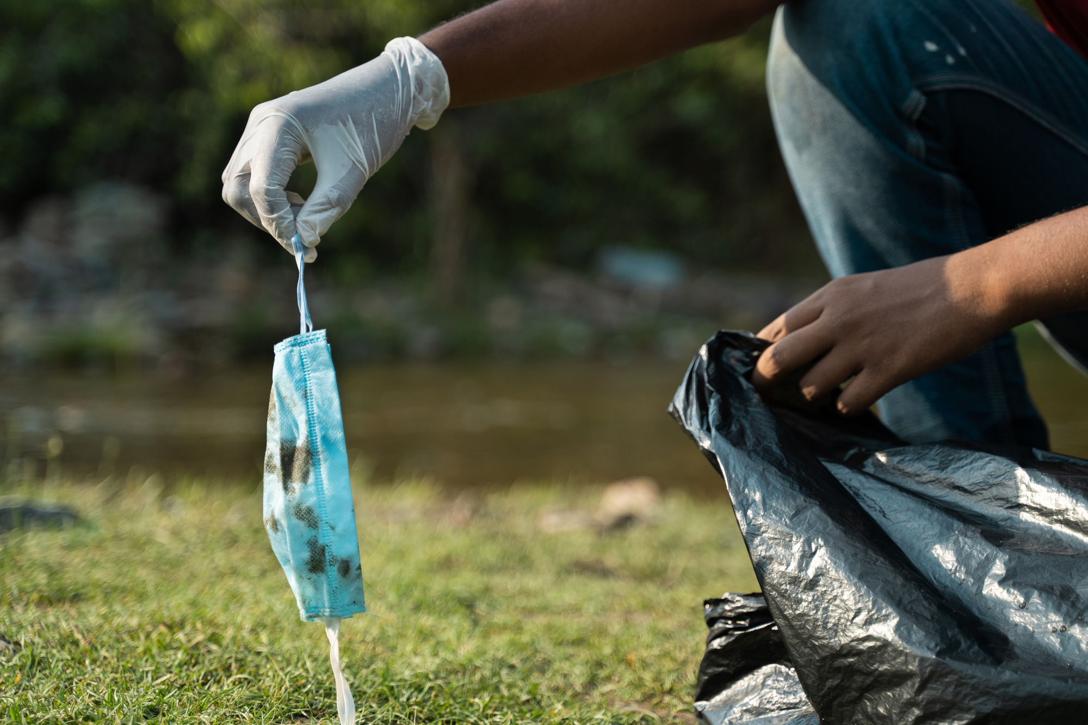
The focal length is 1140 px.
Need depth of the white latex glove located at (332, 141) from the camera. Roughly is fine. Say it as you would aloud. Answer: seventy-five centimetres
Could you work out the distance between the white latex glove located at (332, 141) and the dirty face mask located at (312, 488)? Roughly is fine. Say it as you would aloud. Answer: twenty-four centimetres
The dirty face mask located at (312, 488): how long? Roughly is fine. Say it as you would aloud. Answer: twenty-eight centimetres
So how far away from us is the dirty face mask located at (312, 488) in this picture? Roughly is fine. Say it as you would aloud. Answer: sixty-five centimetres
